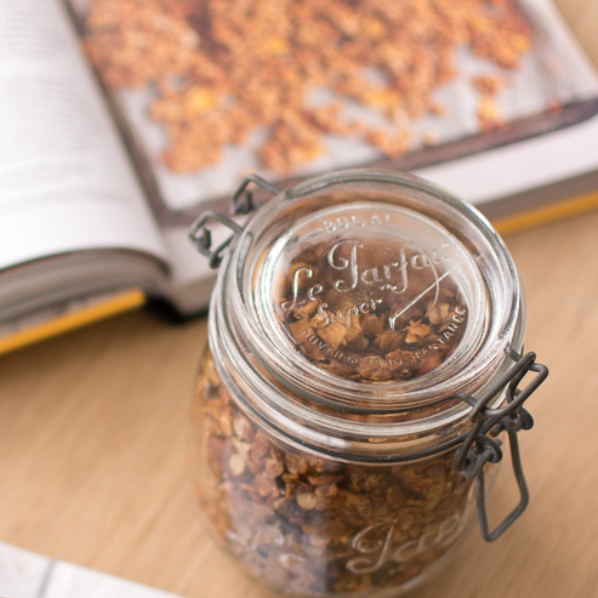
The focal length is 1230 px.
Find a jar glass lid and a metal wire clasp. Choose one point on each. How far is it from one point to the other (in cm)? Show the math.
Jar glass lid: pixel (364, 308), depth ≈ 39.3 cm
Metal wire clasp: pixel (489, 434), depth ≈ 38.7 cm
Difference across the image ≈ 5.6 cm
Depth difference = 39.3 − 38.7 = 0.6 cm
Distance = √(difference across the image² + depth difference²) = √(5.6² + 0.6²) = 5.6 cm
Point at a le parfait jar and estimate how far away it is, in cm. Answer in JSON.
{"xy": [356, 383], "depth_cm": 37.7}
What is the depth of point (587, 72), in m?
0.571
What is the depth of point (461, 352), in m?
0.385
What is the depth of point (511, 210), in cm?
54.2
